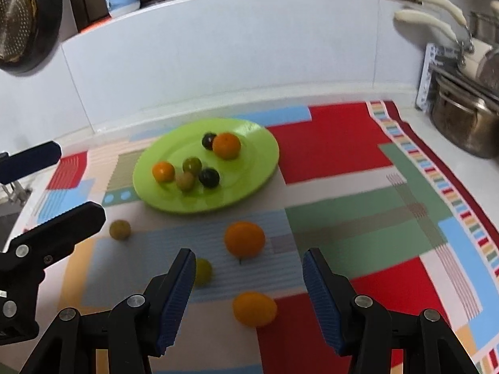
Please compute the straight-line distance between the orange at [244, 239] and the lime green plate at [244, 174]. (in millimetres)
About 122 mm.
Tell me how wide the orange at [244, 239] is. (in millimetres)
40 mm or so.
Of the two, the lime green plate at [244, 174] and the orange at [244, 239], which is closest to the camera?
Should be the orange.
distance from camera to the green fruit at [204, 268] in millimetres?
It's about 222 mm away.
